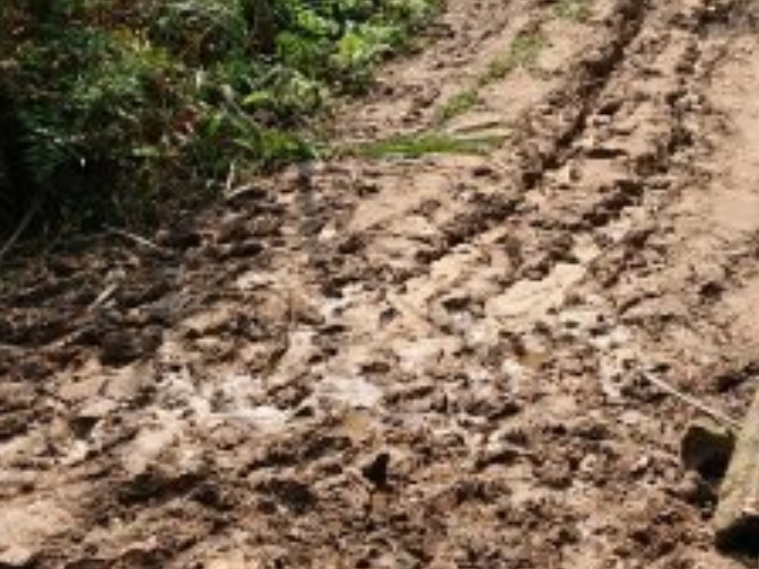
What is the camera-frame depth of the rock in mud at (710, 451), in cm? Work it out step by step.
Edges: (715, 423), (694, 476)
Real size across the view ≈ 12.3 cm
Size in pixels = sqrt((715 - 694)^2 + (476 - 423)^2) = 57 px
Focal length ≈ 1430 px
Depth = focal length * real size / size in pixels = 1430 * 12.3 / 57 = 308.6 cm
